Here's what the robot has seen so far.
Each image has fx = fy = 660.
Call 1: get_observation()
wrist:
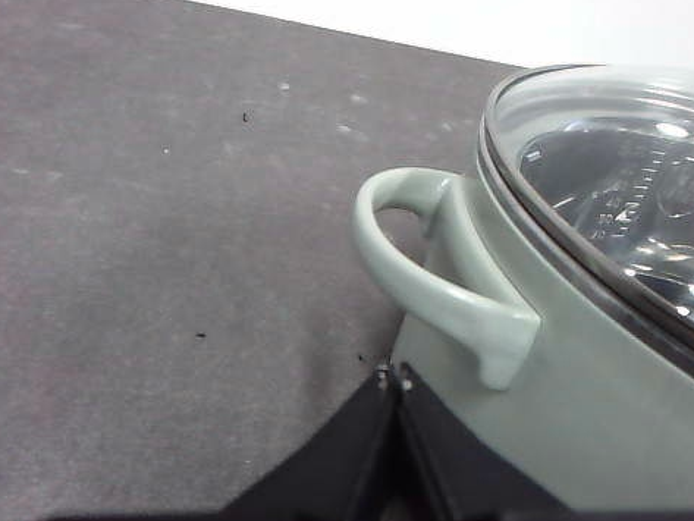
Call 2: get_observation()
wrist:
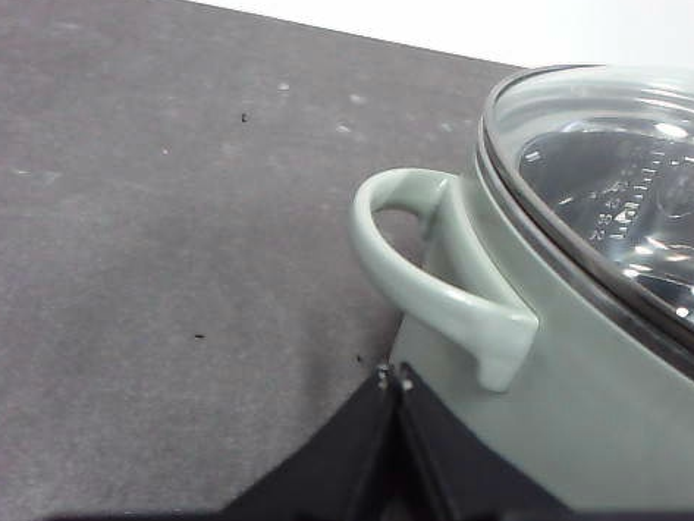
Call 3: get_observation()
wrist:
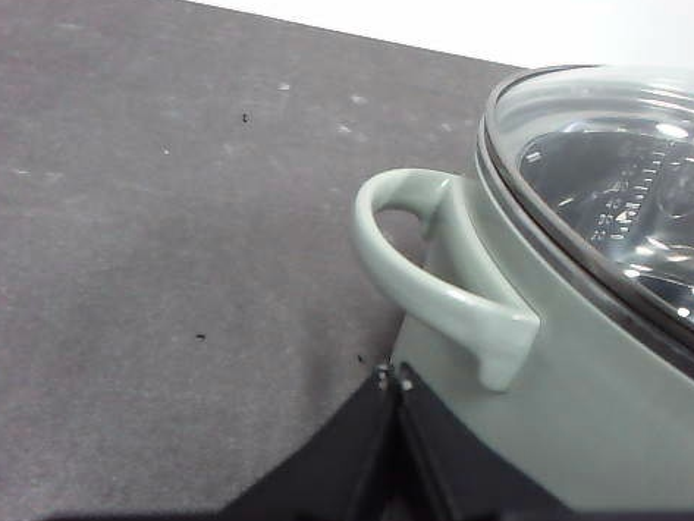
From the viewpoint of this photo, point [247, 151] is 46.1 cm away.
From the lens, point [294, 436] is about 26.8 cm away.
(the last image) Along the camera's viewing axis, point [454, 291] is 15.7 cm out.
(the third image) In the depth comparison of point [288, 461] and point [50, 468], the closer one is point [288, 461].
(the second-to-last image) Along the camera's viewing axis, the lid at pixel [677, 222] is 30.2 cm out.
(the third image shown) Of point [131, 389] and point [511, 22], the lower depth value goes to point [131, 389].
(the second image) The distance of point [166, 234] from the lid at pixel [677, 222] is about 25.7 cm.
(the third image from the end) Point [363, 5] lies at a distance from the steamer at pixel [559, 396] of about 66.5 cm.
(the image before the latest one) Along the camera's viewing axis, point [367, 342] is 32.0 cm out.
